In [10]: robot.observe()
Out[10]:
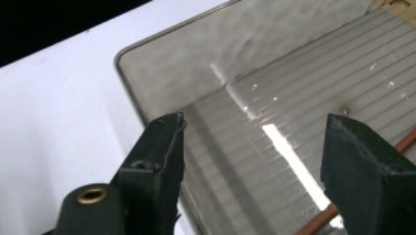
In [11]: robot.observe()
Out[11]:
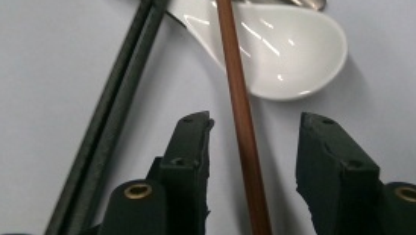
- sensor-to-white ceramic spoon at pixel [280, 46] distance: 12.8 centimetres
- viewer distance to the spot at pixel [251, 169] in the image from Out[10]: 23.1 centimetres
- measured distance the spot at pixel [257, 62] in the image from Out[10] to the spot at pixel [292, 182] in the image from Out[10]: 10.6 centimetres
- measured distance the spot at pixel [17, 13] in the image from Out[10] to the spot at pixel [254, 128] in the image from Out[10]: 35.9 centimetres
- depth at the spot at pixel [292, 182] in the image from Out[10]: 22.0 centimetres
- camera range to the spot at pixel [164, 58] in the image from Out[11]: 15.2 centimetres
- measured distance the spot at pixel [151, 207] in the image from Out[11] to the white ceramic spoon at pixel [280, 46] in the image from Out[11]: 8.7 centimetres
